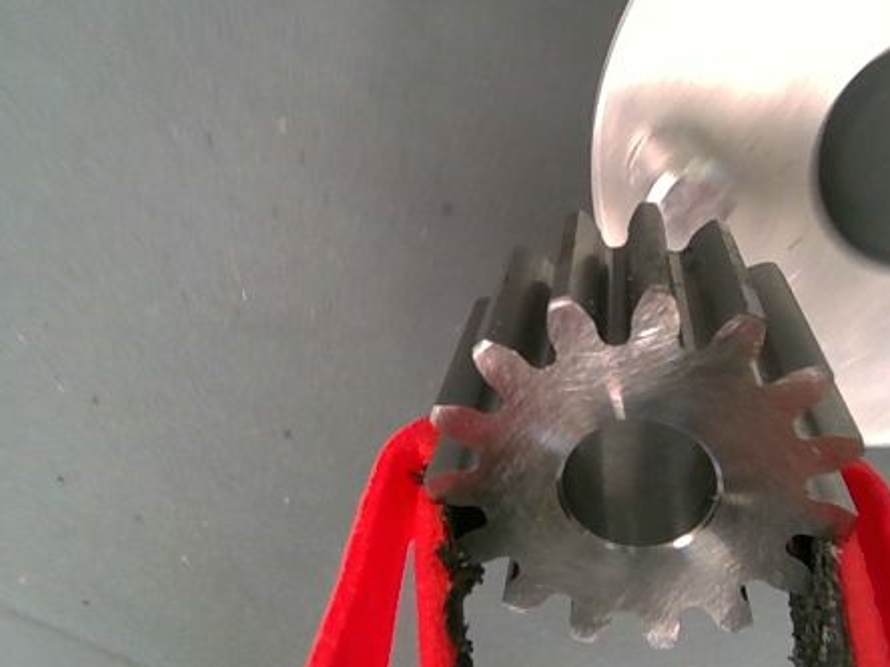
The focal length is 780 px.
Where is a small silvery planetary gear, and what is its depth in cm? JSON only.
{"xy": [620, 413], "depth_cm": 7.2}
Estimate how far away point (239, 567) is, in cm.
20.0
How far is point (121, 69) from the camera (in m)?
0.15
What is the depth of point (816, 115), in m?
0.15
